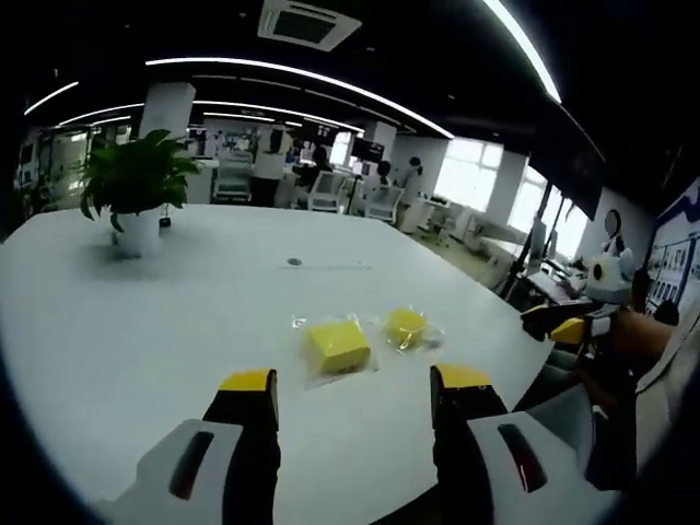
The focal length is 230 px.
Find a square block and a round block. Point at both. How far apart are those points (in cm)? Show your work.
Square block: at (337, 343), depth ~ 34.0 cm
Round block: at (406, 325), depth ~ 43.2 cm
Difference across the image ~ 12.7 cm
Depth difference = 43.2 - 34.0 = 9.2 cm
Total distance = sqrt(difference across the image**2 + depth difference**2) = sqrt(12.7**2 + 9.2**2) = 15.7 cm
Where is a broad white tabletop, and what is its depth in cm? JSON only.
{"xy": [164, 328], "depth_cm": 28.4}
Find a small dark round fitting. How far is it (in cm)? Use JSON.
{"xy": [293, 263], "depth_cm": 63.1}
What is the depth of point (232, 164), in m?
2.568
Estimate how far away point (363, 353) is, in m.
0.350
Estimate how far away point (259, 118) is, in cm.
506.8
